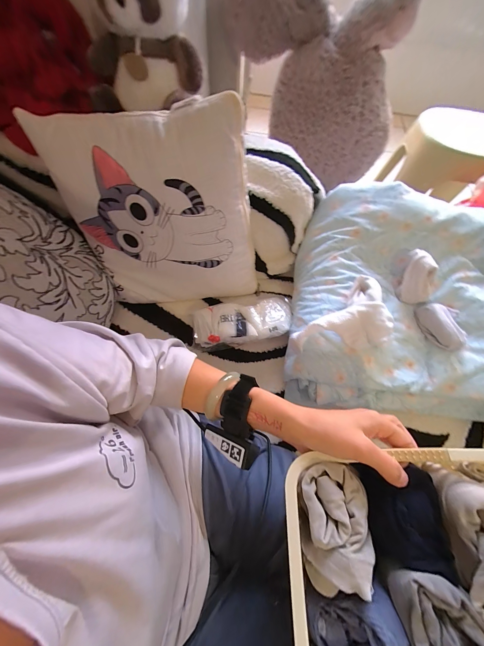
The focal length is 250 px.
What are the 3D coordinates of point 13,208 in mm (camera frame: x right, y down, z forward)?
(-379, -189, 408)

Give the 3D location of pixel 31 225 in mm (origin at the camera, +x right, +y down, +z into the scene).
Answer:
(-361, -168, 424)

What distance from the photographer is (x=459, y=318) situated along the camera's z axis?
48.1 centimetres

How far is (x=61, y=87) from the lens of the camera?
17.16 inches

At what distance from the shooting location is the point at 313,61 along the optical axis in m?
0.556

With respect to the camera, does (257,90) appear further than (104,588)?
Yes

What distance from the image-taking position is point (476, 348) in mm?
456

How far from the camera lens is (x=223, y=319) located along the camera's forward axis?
19.76 inches

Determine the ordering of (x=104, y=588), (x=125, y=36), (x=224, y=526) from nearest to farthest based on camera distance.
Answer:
(x=104, y=588) < (x=224, y=526) < (x=125, y=36)

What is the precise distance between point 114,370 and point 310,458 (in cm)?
22.1

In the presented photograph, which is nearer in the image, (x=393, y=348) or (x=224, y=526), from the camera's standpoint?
(x=224, y=526)

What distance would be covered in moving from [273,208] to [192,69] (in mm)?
251

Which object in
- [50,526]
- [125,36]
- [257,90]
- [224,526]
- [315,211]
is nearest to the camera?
[50,526]

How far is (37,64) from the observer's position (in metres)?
0.420

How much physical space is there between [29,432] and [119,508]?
0.115m

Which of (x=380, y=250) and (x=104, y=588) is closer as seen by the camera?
(x=104, y=588)

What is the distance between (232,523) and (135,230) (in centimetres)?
48.3

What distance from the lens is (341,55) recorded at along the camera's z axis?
535mm

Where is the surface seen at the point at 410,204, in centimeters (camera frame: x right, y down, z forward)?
(33.7, -23.6, 49.4)

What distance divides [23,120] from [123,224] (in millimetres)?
209

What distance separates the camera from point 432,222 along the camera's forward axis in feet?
1.595

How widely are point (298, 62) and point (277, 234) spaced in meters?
0.425

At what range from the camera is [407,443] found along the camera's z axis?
0.256 metres
